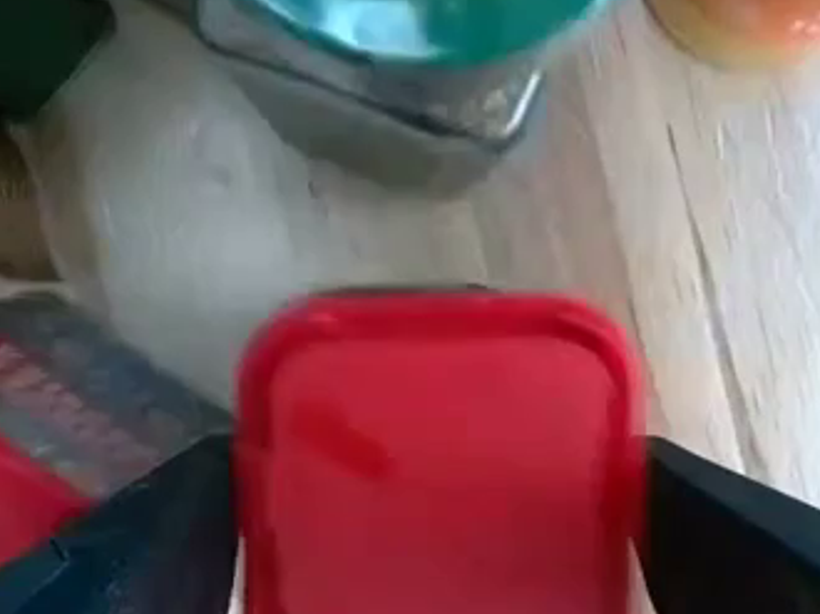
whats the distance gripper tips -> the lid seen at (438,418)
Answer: 0.017 m
